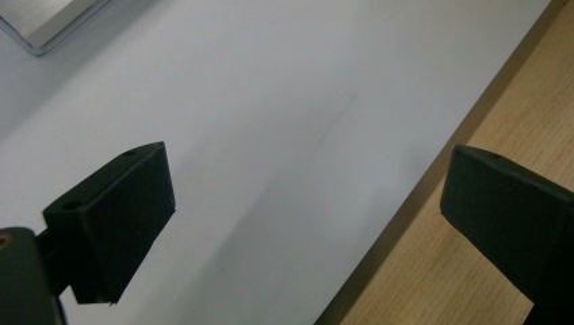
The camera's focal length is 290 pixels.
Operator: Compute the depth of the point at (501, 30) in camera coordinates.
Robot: 5.5 inches.
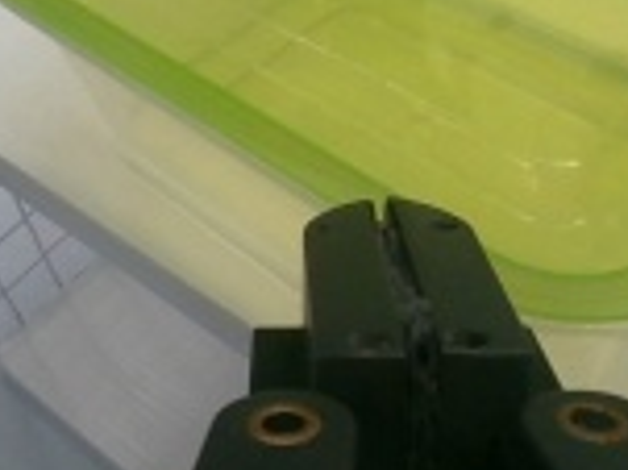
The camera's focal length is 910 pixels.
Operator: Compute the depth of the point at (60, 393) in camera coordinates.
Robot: 15.2 inches.
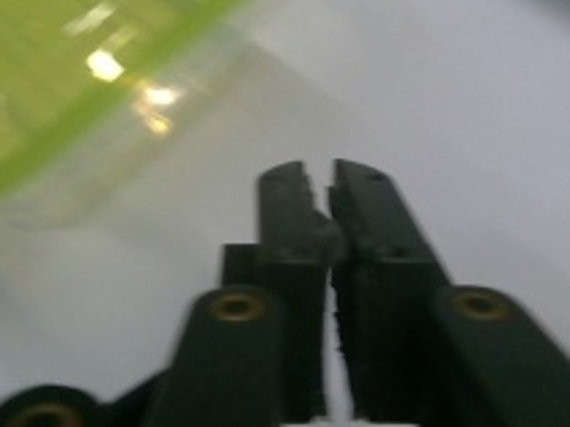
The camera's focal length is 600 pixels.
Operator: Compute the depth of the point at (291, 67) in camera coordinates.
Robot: 7.2 inches.
